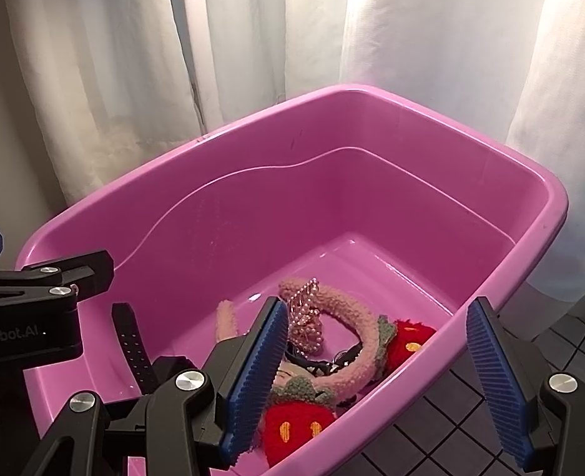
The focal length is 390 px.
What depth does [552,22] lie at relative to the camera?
19.3 centimetres

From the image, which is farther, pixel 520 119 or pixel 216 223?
pixel 216 223

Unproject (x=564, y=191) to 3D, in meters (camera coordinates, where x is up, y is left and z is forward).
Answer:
(0.030, -0.182, 0.212)

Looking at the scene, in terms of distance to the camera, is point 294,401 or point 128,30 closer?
point 294,401

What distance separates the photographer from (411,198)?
34.9 cm

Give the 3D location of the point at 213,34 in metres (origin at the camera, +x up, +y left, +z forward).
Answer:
(0.261, 0.116, 0.449)

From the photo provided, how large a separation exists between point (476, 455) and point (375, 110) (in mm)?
326

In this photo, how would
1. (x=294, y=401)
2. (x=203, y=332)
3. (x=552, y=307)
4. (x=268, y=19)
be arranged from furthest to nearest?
1. (x=268, y=19)
2. (x=203, y=332)
3. (x=552, y=307)
4. (x=294, y=401)

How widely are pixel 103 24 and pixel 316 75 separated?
0.319 meters

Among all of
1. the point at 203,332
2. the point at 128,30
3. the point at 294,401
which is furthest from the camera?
the point at 128,30

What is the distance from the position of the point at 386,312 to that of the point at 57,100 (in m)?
0.466

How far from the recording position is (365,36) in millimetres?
309

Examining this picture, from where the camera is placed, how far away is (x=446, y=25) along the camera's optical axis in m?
0.305

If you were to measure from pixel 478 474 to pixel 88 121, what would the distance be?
0.633m

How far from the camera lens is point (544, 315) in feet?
1.012

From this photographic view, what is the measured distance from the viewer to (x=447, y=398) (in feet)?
1.014

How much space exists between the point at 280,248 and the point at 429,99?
0.221m

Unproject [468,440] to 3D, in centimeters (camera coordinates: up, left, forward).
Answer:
(-18.1, -14.3, 27.7)

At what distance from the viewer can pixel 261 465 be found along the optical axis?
0.285 meters

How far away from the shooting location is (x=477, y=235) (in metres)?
0.299

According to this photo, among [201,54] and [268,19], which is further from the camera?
[268,19]

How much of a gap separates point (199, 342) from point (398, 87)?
0.321 metres

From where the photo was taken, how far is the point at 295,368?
0.309m
